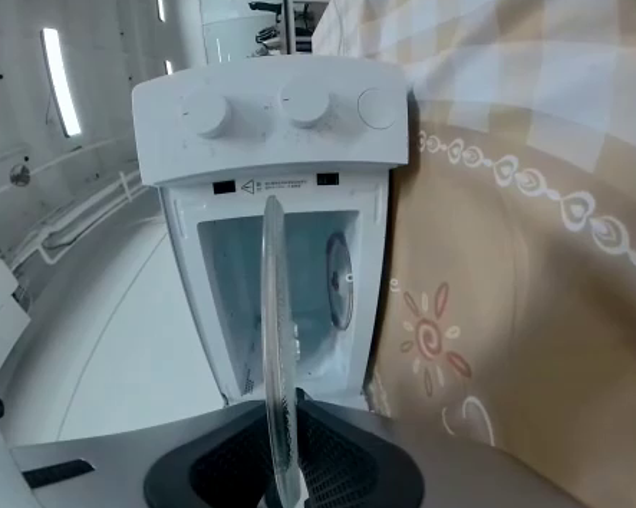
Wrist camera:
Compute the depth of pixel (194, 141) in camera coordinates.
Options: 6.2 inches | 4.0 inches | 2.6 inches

6.2 inches

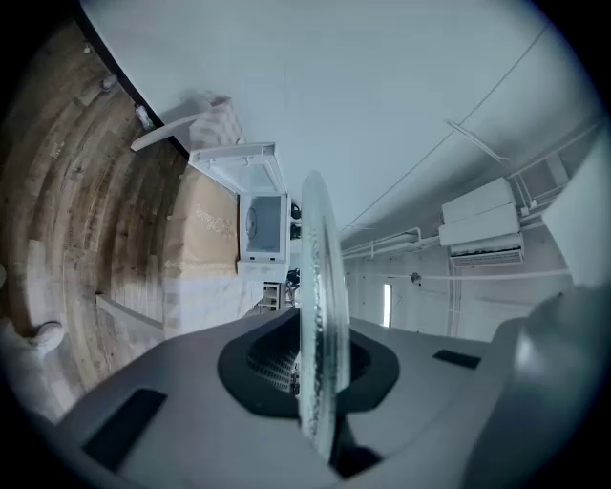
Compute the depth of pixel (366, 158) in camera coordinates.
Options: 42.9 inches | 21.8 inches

42.9 inches

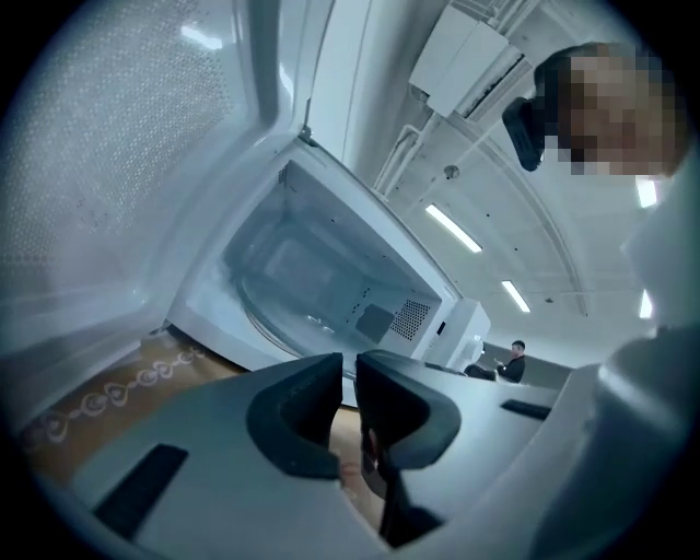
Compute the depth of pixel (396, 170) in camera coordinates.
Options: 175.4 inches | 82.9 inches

82.9 inches

